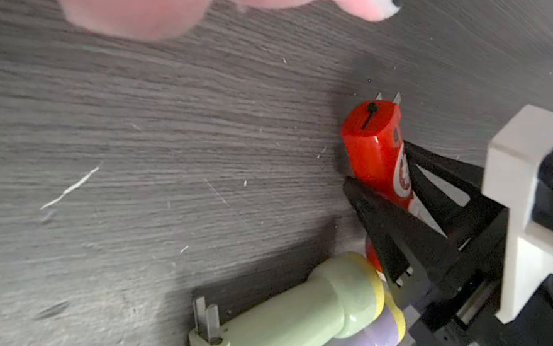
Could you figure out which of pixel column 375, row 294 and pixel column 163, row 99 is farther away?
pixel column 375, row 294
What distance is pixel column 138, row 217 from the camera at? Answer in inches. Round it. Say it as you would aloud.
seven inches
need distance pixel column 375, row 294 to pixel column 219, row 110
Answer in inches. Round it. Say it as you would aloud.
six inches
How far is pixel column 341, row 114 from where the picture was taken? Answer in inches. Round it. Say it as you would aloud.
ten inches
